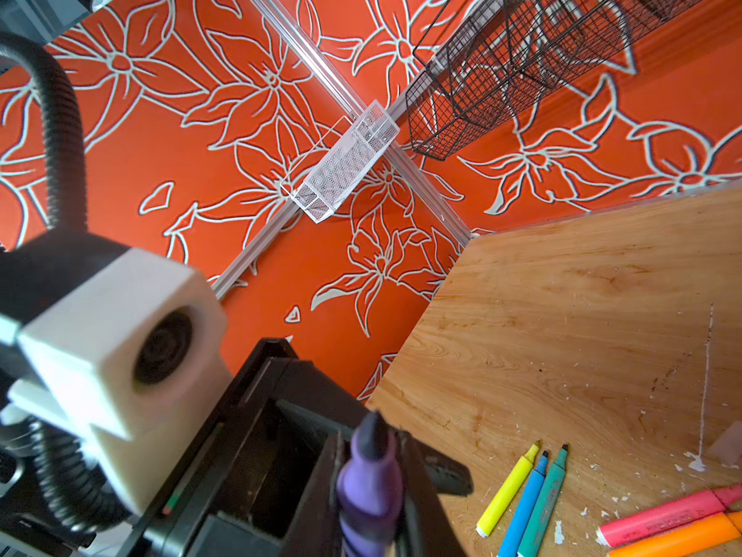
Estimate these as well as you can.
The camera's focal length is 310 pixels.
In the tool frame, what is the left/right and up/down move toward the yellow pen at pixel x=508, y=492?
A) 6.7 inches right and 11.9 inches up B) 6.7 inches left and 11.9 inches up C) 6.7 inches left and 11.9 inches down D) 6.7 inches right and 11.9 inches down
D
How far laterally do the gripper fingers have to travel to be aligned with the pink pen at pixel x=672, y=514?
A) 10.2 inches right B) 10.2 inches left
A
Where along the depth axis is the pink pen at pixel x=672, y=514, counting from the camera?
A) 22.2 inches B) 10.4 inches C) 4.9 inches
B
15 inches forward along the gripper axis — would that still leave it short of the yellow pen at pixel x=508, y=492?
A) Yes B) No
B
